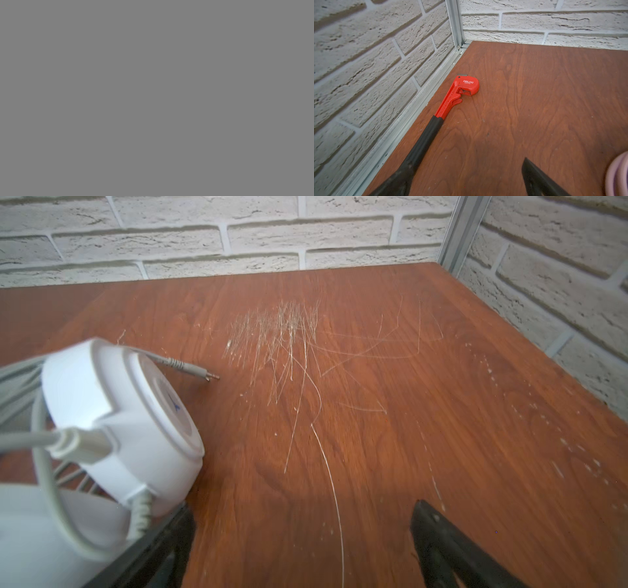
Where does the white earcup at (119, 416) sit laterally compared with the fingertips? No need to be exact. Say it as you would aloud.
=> left by eight centimetres
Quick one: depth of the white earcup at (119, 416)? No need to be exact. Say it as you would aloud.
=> nine centimetres
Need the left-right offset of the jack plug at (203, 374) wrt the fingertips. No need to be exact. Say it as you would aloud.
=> left by nine centimetres
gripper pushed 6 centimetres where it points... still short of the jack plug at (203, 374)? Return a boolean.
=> true
